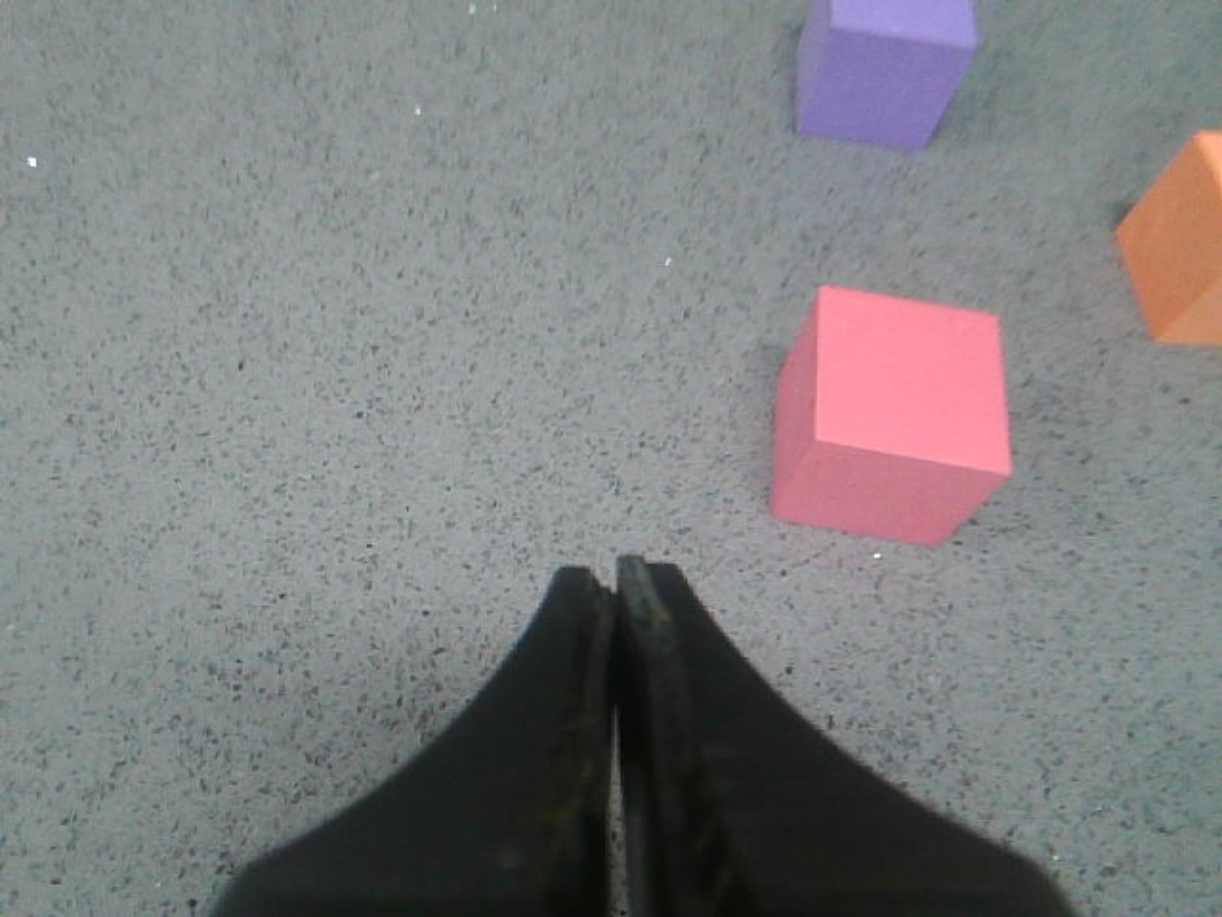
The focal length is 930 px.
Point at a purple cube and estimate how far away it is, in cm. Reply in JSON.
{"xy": [886, 67], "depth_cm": 40.2}
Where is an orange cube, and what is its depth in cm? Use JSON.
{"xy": [1180, 239], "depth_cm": 37.9}
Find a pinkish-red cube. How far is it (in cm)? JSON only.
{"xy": [894, 409], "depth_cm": 29.2}
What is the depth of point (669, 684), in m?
0.088
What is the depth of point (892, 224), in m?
0.415
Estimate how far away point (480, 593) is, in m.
0.313
